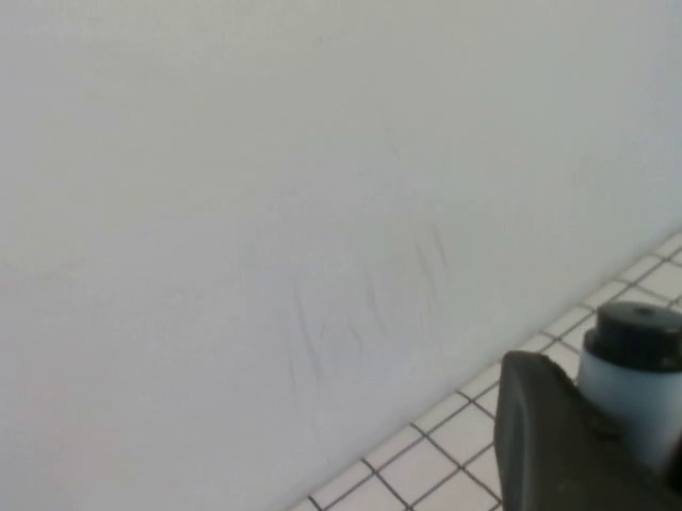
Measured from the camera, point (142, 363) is 13 inches away.
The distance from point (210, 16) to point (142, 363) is 7 inches.
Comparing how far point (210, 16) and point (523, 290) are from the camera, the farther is point (523, 290).
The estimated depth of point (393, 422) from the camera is 19 inches.
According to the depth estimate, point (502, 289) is 20 inches from the camera.
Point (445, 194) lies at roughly 17 inches from the camera.
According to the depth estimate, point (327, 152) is 14 inches from the camera.
